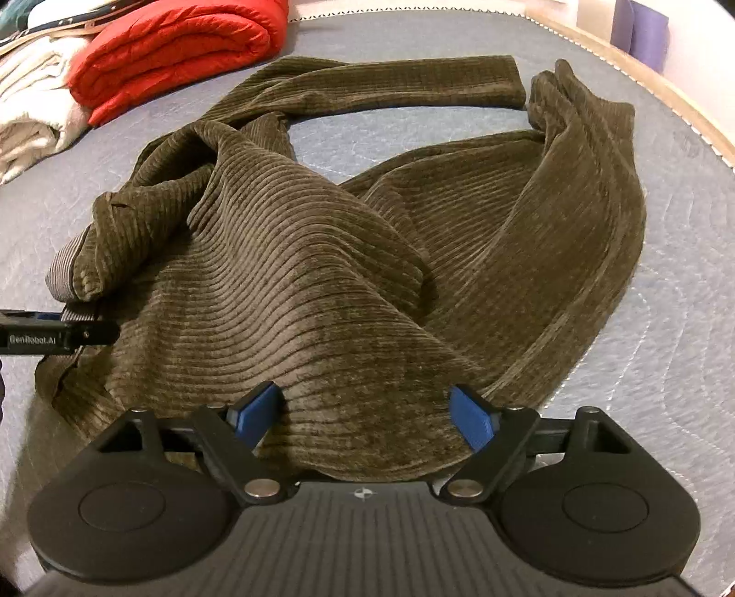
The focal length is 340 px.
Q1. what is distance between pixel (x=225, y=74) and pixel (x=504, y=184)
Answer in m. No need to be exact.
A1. 0.72 metres

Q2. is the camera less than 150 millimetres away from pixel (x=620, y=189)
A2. no

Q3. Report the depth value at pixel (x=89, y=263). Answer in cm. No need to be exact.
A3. It's roughly 22 centimetres from the lens.

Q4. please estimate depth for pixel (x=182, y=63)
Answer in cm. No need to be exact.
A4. 59 centimetres, roughly.

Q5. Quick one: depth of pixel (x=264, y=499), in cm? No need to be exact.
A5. It's about 5 centimetres away.

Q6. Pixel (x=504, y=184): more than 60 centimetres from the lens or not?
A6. no

